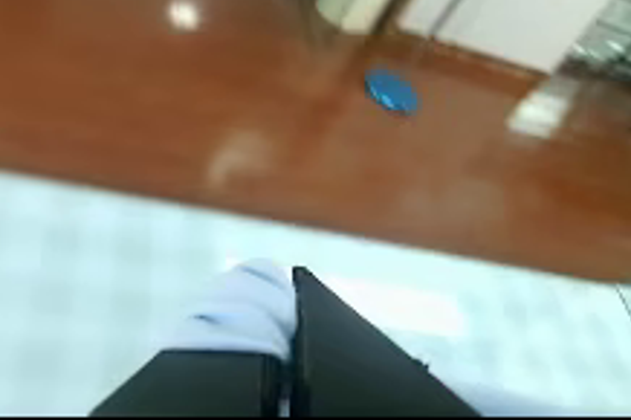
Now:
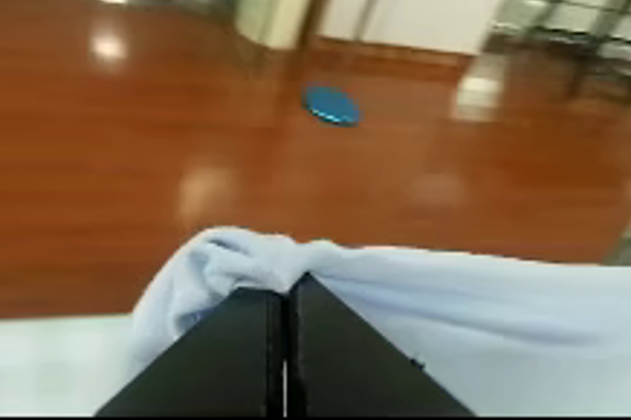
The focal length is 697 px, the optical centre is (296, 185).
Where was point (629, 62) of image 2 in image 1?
out of view
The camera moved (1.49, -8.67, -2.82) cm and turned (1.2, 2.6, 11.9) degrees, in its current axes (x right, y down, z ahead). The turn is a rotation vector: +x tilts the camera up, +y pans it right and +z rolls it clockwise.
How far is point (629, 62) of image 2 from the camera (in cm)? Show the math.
In image 1: out of view, so can't triangulate
Estimated depth ≈ 369.8 cm
